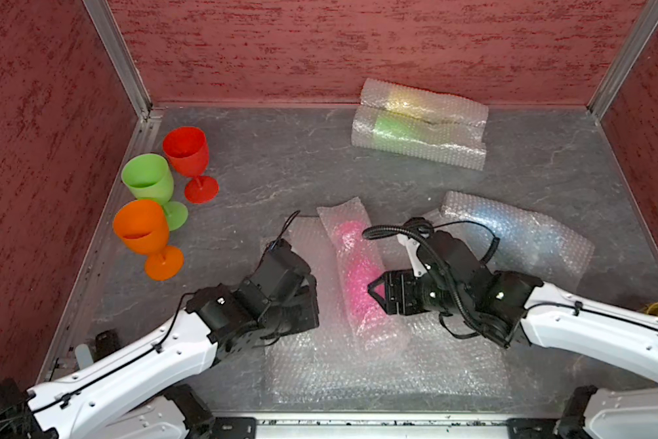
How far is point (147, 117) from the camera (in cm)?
124.7
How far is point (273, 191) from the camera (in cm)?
107.2
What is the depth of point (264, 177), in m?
1.10
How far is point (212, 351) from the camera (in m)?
0.55
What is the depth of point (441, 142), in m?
1.06
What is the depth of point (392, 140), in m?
1.07
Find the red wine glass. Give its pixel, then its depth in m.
(187, 151), 0.920 m
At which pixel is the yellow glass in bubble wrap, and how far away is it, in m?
(430, 106), 1.127 m
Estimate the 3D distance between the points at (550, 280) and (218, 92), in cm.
89.4
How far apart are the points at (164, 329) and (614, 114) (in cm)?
114.8
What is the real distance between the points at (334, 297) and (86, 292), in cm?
50.1
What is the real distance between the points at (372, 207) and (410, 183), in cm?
11.0
